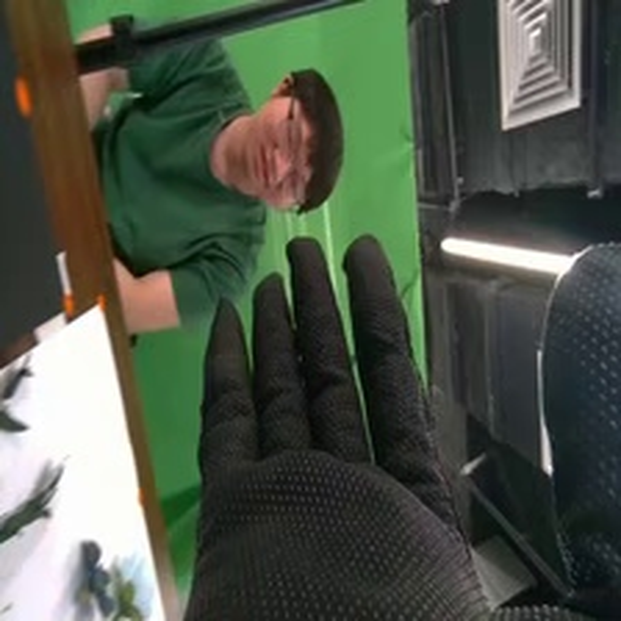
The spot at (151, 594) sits 32.3 centimetres from the camera.
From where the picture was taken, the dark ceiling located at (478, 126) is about 194.1 centimetres away.
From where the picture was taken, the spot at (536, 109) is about 158.9 centimetres away.
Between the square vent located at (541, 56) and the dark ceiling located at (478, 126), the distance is 42.4 centimetres.
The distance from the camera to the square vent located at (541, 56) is 153.3 centimetres.
